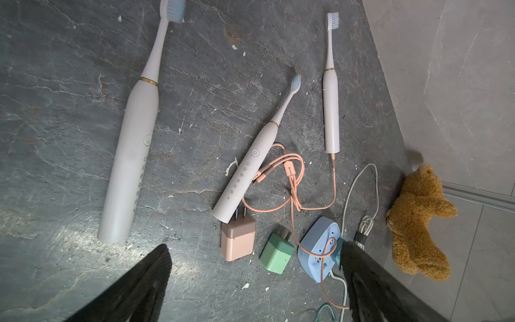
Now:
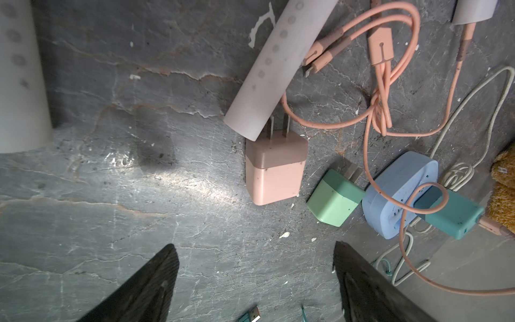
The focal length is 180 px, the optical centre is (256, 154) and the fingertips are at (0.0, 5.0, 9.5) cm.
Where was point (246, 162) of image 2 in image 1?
[221, 234]
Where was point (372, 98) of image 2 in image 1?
[291, 190]
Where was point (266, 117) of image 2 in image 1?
[234, 210]
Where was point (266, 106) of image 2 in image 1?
[234, 205]
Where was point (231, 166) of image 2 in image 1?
[212, 237]
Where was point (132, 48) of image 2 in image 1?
[172, 184]
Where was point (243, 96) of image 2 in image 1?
[222, 201]
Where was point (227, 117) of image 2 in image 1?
[213, 211]
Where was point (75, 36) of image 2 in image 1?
[150, 183]
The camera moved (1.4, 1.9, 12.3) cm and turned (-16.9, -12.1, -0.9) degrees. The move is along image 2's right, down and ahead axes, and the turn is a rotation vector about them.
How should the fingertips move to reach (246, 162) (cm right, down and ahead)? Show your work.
In image 1: (221, 234)
Lens distortion: small
With the camera's turn undone = (221, 234) rotated by (16.9, 12.1, 0.9) degrees = (260, 175)
Disparity in x = 260 - 246 = 14 px
Pixels from centre = 260 - 256 = 4 px
Depth = (focal length * move right - pixels from centre * move ahead) / disparity = (180 * 1.4 - 4 * 12.3) / 14 = (252 - 49.2) / 14 = 202.8 / 14 = 14.5 cm
Right of the camera = (x - centre x) * depth / focal length = (246 - 256) * 14.5 / 180 = -0.8 cm
Down from the camera = (y - centre y) * depth / focal length = (162 - 154) * 14.5 / 180 = 0.6 cm
Offset = (right, down, depth) - fingertips = (-0.8, 0.6, 14.5) - (0.0, 5.0, 9.5) = (-0.8, -4.4, 5.0) cm
Between the fingers? no
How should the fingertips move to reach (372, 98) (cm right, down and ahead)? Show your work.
In image 1: (291, 190)
Lens distortion: small, but non-square pixels can throw off triangulation
Depth by eye ~ 16.3 cm
Right of the camera ~ 10.5 cm
Down from the camera ~ -4.7 cm
Offset = (right, down, depth) - fingertips = (10.5, -4.7, 16.3) - (0.0, 5.0, 9.5) = (10.5, -9.7, 6.8) cm
Between the fingers? no
